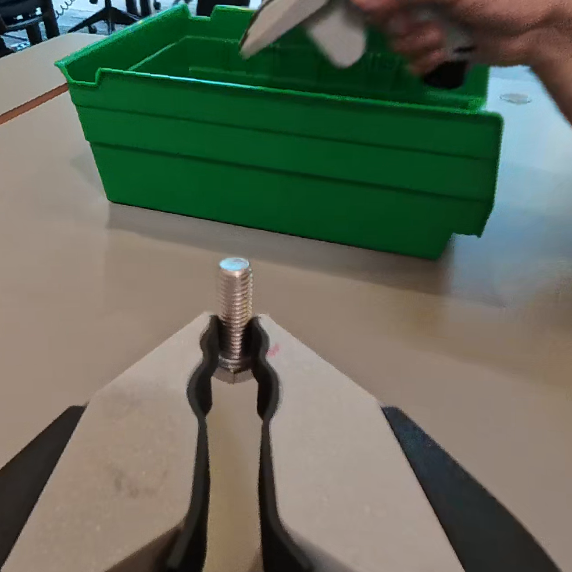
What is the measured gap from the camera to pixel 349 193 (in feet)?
1.081

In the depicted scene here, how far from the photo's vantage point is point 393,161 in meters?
0.308

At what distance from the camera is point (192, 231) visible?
1.201 feet

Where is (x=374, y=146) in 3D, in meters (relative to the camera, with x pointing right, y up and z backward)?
(0.050, 0.079, -0.305)

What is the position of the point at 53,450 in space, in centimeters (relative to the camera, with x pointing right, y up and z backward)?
(-4.2, -3.0, -7.7)

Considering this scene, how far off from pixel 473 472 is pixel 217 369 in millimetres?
148

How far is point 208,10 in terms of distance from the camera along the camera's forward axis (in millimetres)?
2130

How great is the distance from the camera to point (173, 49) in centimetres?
47.5

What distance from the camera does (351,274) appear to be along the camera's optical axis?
13.14 inches

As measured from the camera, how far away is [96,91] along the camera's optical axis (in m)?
0.327

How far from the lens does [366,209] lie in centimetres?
33.6

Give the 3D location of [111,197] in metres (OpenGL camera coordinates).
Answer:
(-0.145, 0.069, -0.388)

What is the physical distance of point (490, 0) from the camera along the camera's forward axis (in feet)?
1.051
